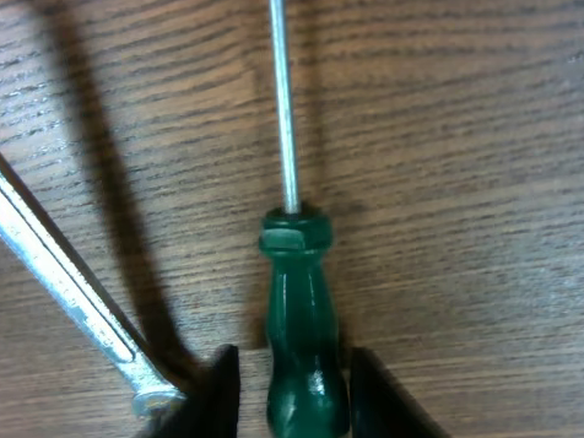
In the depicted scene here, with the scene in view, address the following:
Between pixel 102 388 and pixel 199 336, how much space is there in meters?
0.035

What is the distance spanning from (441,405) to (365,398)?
0.137 feet

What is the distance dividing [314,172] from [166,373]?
62 mm

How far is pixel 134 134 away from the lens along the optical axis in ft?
0.286

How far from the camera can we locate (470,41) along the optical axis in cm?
7.6

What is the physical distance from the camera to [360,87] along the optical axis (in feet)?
0.263

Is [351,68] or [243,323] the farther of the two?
[243,323]

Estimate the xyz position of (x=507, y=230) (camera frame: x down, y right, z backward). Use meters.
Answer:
(0.002, 0.047, -0.087)

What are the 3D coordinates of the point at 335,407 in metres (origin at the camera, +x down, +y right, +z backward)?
(0.044, 0.010, -0.093)

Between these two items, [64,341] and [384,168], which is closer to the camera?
[384,168]

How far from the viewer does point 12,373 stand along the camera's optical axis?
0.113 metres

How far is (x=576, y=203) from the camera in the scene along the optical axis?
84 millimetres

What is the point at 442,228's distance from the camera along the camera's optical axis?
8.8 cm

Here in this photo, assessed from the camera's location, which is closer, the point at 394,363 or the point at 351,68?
the point at 351,68

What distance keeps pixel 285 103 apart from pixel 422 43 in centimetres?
2.9

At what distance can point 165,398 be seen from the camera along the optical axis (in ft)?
0.334

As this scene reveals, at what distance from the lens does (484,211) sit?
0.086 meters

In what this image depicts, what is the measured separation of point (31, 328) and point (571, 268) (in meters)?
0.136

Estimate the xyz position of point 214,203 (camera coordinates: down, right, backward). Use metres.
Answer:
(-0.004, -0.018, -0.091)

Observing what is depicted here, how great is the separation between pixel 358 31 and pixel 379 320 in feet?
0.214

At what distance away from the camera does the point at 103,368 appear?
109 mm
